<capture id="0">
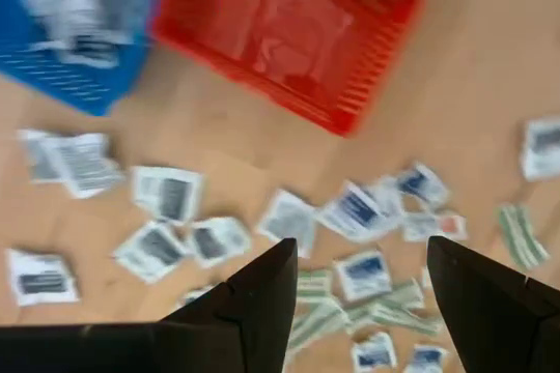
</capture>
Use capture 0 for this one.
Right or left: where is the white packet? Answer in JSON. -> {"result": "left"}
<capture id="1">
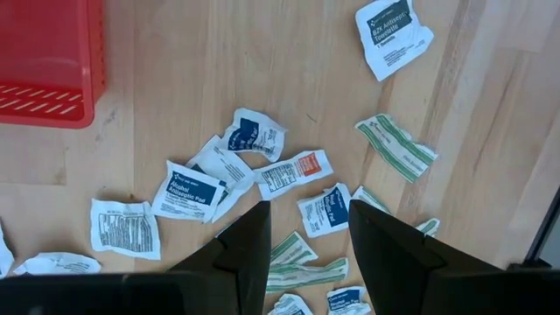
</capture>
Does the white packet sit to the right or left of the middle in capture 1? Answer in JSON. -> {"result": "right"}
